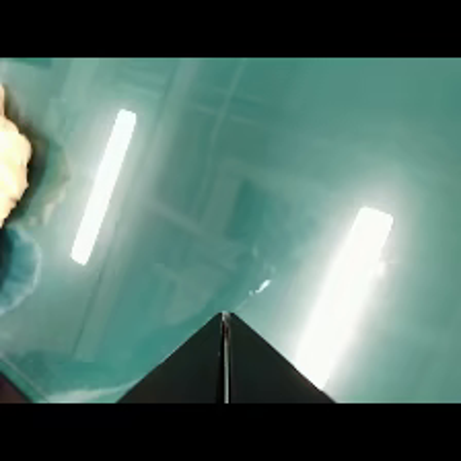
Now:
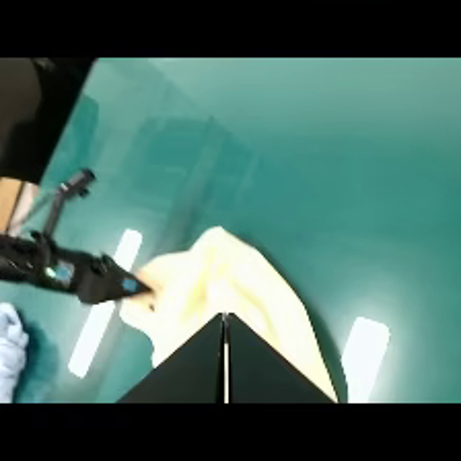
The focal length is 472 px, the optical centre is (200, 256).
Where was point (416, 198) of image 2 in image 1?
out of view
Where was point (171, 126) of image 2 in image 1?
out of view
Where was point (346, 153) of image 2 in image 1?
out of view
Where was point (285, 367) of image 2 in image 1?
on the gripper
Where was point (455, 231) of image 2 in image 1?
out of view
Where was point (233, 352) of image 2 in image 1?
on the gripper
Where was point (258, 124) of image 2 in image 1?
out of view
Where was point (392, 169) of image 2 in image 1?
out of view
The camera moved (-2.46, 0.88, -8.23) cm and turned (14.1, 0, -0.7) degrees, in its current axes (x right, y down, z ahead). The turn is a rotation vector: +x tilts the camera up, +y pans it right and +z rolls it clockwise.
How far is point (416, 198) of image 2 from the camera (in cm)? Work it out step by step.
Same point in image 1: out of view, so can't triangulate
Depth ≈ 49.1 cm
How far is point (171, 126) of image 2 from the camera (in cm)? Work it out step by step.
Same point in image 1: out of view, so can't triangulate
Depth ≈ 75.6 cm
